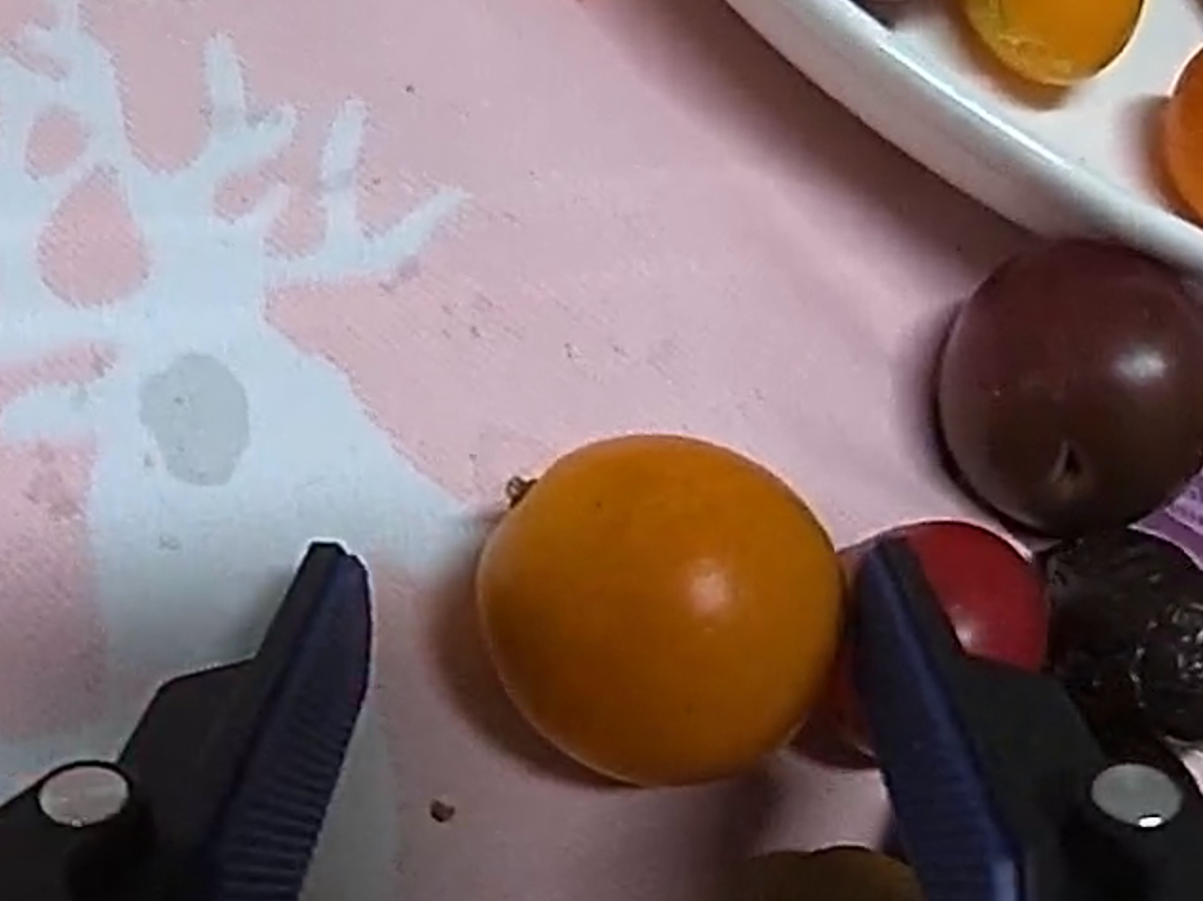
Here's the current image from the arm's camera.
**Question:** If the camera stays put, does the plum need to go right or left to end up horizontally centred? Answer in JSON.
**Answer:** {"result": "left"}

**Question:** Quick check: is the orange fruit at pixel 658,611 less than 2 cm wide? Answer in JSON.
**Answer:** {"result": false}

**Question:** So in this shot, is the plum right or left of the white plate at pixel 812,4? Answer in JSON.
**Answer:** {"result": "right"}

**Question:** Consider the orange fruit at pixel 658,611. Is the plum to its right or its left in the image? Answer in JSON.
**Answer:** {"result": "right"}

**Question:** Which is it in the photo: is the plum up or down from the orange fruit at pixel 658,611? Answer in JSON.
**Answer:** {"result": "up"}

**Question:** which way does the white plate at pixel 812,4 move in the image to get to the plum, up or down? Answer in JSON.
**Answer:** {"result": "down"}

